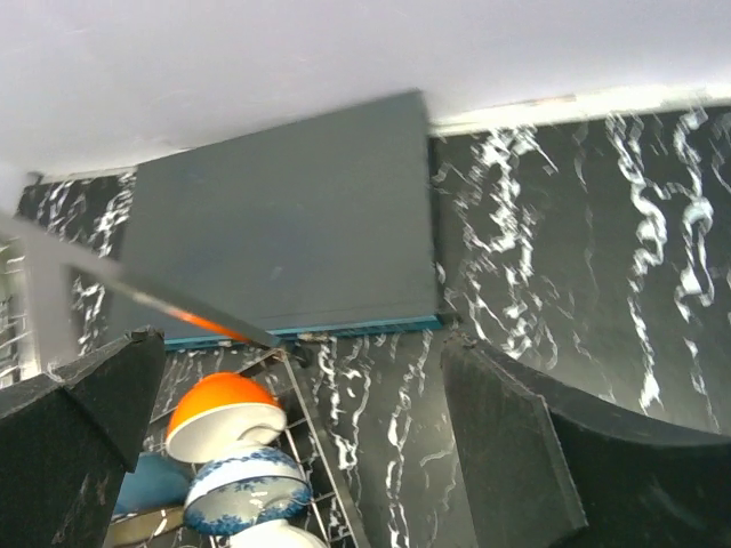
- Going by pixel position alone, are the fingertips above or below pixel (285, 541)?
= above
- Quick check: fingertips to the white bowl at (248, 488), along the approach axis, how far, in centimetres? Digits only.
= 5.9
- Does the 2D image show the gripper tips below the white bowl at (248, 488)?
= no
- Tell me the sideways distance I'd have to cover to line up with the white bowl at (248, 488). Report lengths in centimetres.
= 6.0 left
